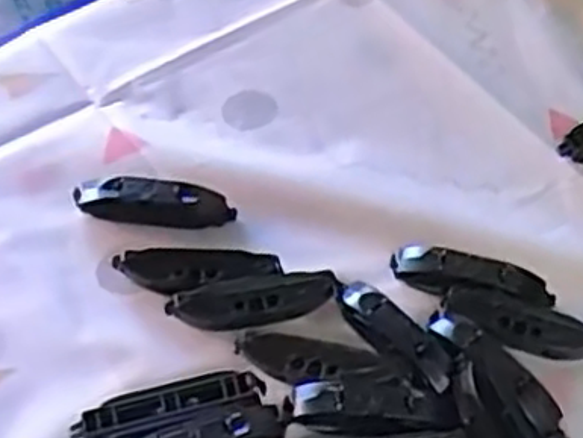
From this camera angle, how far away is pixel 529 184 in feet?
1.606

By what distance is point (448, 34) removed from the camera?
1.852ft

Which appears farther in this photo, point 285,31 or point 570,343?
point 285,31

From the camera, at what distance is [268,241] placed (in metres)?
0.485

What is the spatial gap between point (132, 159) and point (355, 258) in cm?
13.4

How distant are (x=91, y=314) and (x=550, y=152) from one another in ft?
0.849

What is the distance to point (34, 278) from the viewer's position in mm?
478

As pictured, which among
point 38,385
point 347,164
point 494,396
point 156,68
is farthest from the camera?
point 156,68

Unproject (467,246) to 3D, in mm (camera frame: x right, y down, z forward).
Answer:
(88, 14, 453)

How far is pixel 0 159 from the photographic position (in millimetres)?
521

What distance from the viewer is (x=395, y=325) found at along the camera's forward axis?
42.9cm

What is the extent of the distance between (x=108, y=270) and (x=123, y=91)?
124 millimetres

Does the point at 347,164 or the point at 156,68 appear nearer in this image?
the point at 347,164

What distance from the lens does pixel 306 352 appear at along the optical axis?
42.4 cm

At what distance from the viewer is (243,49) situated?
0.567 meters

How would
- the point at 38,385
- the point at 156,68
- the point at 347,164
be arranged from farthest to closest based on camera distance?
the point at 156,68 → the point at 347,164 → the point at 38,385

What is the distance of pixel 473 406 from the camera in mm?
394

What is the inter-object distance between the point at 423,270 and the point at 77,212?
18.5 cm

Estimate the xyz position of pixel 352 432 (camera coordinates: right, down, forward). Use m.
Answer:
(0.026, 0.094, 0.399)

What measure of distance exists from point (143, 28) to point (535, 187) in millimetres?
255

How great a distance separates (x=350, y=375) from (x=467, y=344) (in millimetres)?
56

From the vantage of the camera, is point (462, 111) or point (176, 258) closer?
point (176, 258)

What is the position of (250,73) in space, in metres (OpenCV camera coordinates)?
(-0.023, -0.086, 0.553)
